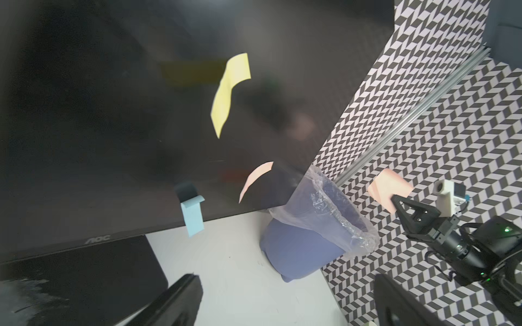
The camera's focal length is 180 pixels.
Input: Gripper needs to go left or right to reach the monitor at [85, 112]?
A) left
B) right
Output: A)
Input: Along the viewing direction, how far away is the monitor at [85, 112]?
A) 8.0 inches
B) 15.8 inches
C) 4.1 inches
Output: C)
Input: What's the vertical misalignment between the gripper heading and the monitor at [85, 112], seen in the wrist cam?
A) 2.7 inches up
B) 2.7 inches down
Output: A)
